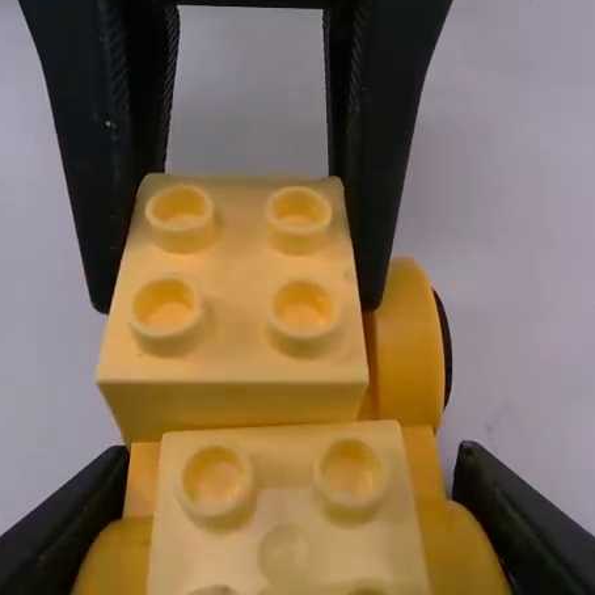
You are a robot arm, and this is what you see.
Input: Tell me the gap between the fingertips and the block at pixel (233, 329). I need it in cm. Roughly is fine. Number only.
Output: 4
